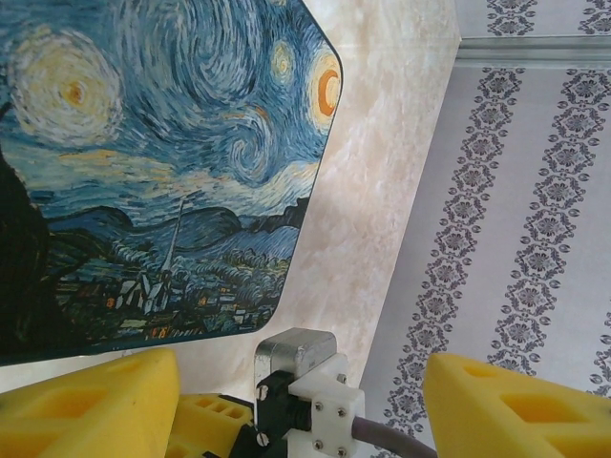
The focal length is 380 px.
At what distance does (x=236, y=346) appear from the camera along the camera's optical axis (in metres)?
0.288

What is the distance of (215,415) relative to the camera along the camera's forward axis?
0.692ft

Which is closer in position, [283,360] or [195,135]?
[195,135]

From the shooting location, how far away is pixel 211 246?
127 millimetres

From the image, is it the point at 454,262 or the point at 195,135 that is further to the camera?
the point at 454,262

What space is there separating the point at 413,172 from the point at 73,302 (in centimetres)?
56.6

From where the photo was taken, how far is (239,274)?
0.144 metres

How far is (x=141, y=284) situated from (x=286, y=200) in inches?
2.86

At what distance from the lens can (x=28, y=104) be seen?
0.237 ft

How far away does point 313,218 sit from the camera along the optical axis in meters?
0.344

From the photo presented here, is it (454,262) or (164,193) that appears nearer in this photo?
(164,193)

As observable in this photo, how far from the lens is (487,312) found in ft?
2.050

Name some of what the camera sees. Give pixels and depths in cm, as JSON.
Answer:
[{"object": "padlock", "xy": [298, 353], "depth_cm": 16.4}]

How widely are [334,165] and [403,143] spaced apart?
200mm

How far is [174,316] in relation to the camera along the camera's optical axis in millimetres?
120

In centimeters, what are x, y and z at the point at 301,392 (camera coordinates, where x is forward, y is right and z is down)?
(16.0, 0.1, 6.9)

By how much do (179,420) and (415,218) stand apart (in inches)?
22.83

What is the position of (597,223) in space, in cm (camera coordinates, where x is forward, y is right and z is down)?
(57.6, 46.2, -1.3)
